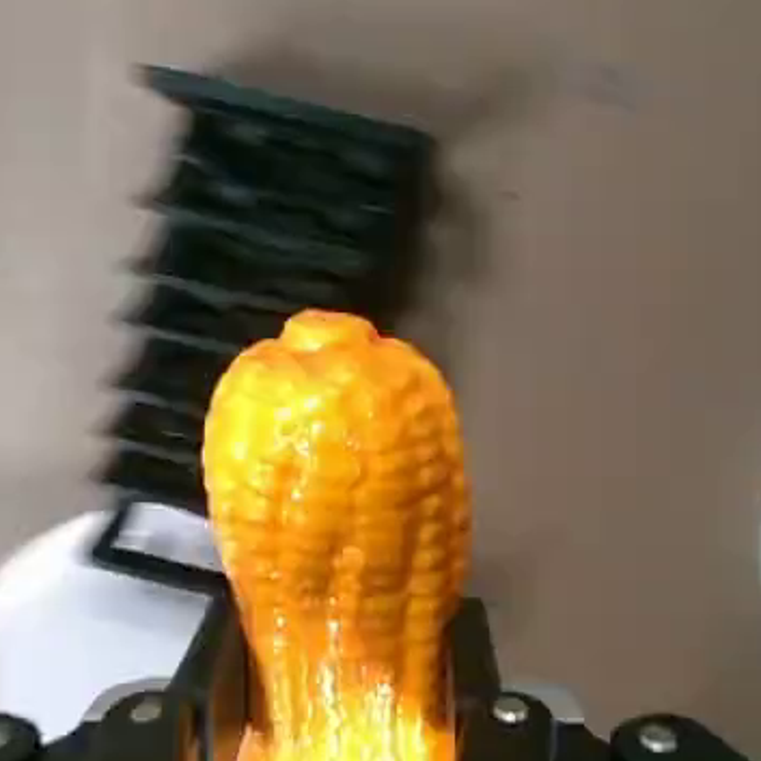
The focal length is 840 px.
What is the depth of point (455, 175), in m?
0.410
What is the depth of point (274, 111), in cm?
33.4
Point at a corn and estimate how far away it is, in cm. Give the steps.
Pixel: (335, 479)
Endpoints: (236, 595), (463, 572)
Span in the image = √((463 − 236)² + (595 − 572)²) = 228 px
Physical span ≈ 3.7 cm
Distance from the camera = focal length × physical span / span in the image = 840 × 3.7 / 228 = 13.6 cm
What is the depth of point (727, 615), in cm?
46.4
